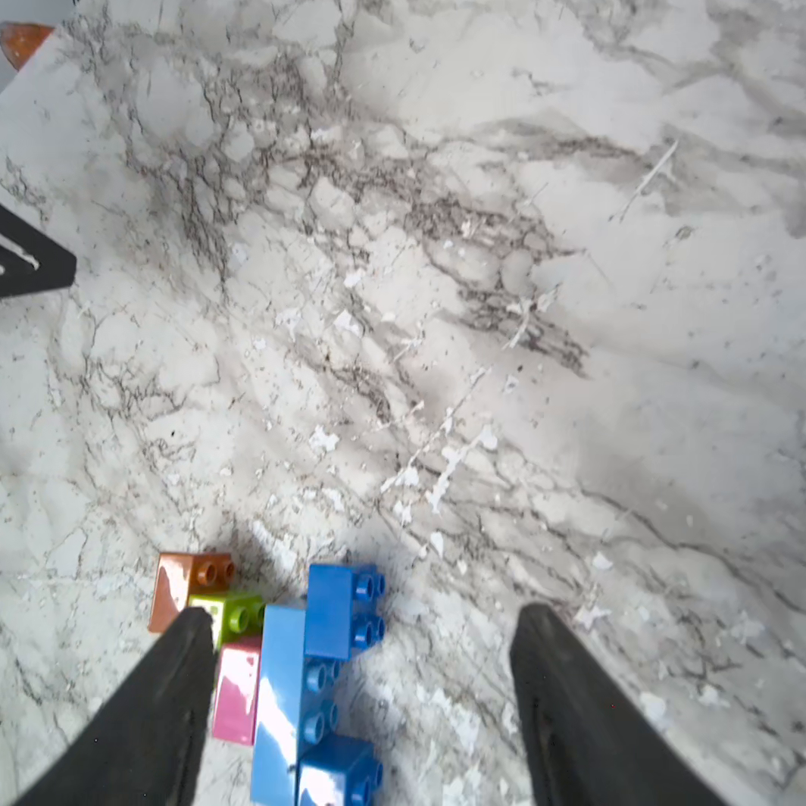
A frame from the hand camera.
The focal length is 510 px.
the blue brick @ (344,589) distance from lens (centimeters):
20.1
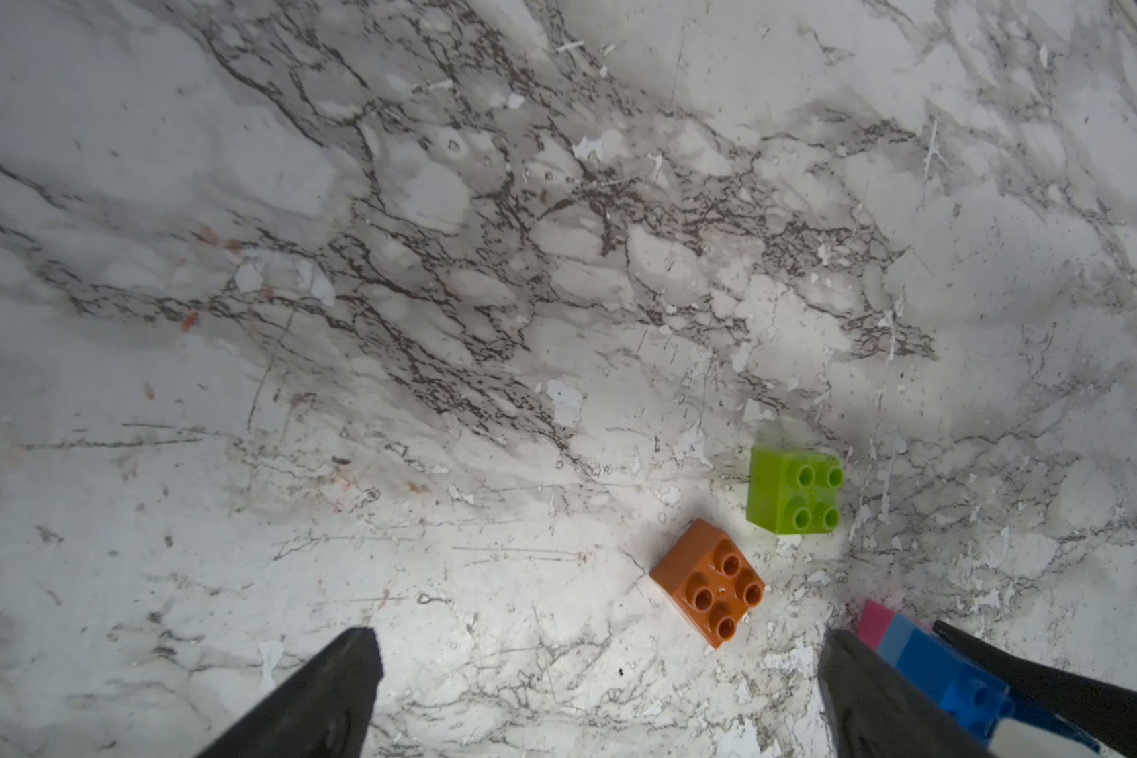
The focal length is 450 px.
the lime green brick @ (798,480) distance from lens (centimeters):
18.4
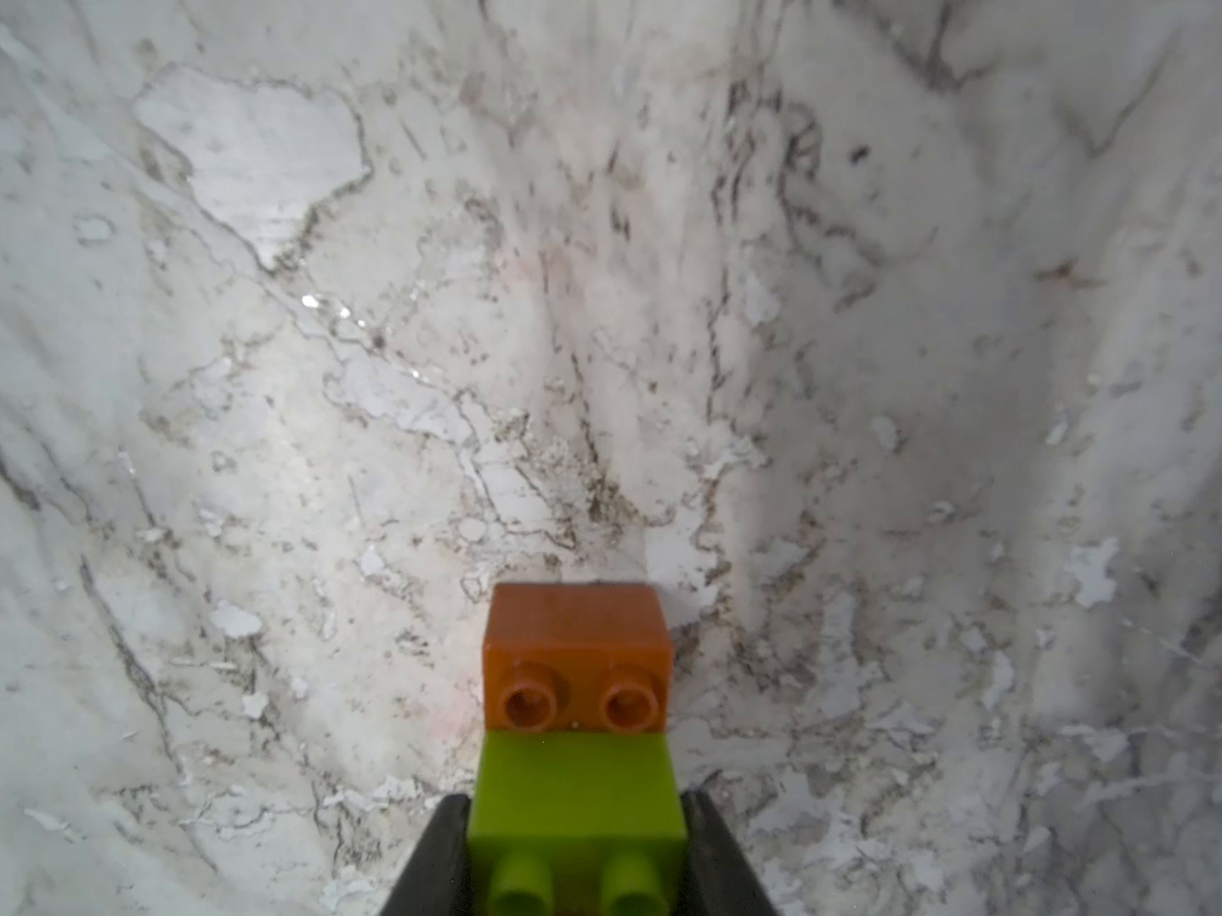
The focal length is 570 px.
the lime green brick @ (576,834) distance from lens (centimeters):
7.9
